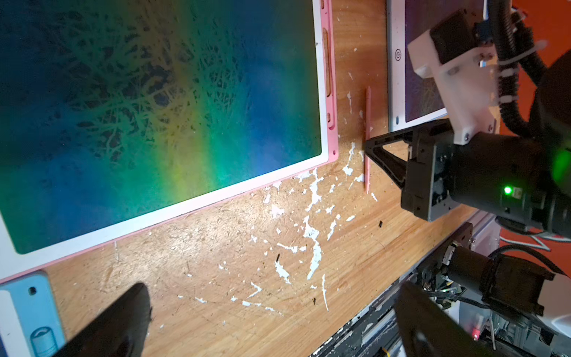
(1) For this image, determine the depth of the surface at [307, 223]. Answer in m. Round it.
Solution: Approximately 0.27 m
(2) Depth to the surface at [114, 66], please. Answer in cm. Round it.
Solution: Approximately 14 cm
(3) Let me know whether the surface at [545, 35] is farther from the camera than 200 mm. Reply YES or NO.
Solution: YES
